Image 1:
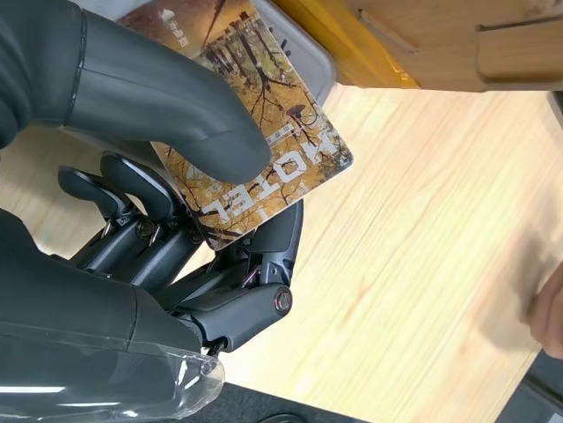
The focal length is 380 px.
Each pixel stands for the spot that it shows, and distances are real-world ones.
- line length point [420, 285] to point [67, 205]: 255 mm.
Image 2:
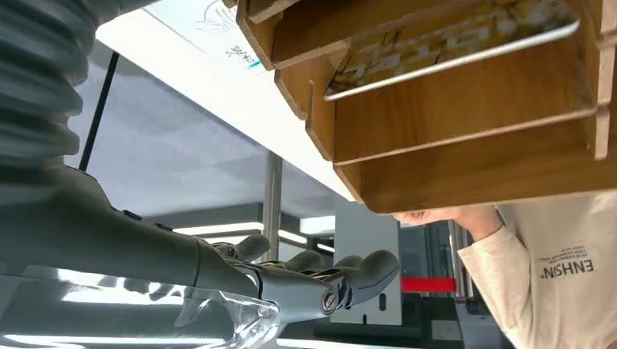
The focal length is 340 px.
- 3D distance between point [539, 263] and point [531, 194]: 675 mm.
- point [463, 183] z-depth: 152 mm.
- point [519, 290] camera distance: 658 mm.
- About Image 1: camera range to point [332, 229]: 244 mm.
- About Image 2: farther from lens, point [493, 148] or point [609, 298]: Point [609, 298].
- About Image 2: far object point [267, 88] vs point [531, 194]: Point [267, 88].
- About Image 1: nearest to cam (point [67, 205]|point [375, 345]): Point [67, 205].
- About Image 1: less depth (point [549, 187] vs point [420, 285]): Point [420, 285].
